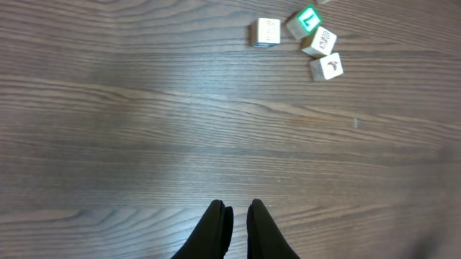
Straight-line range from the fingertips to the stray end cube at 266,26: 26.5cm.
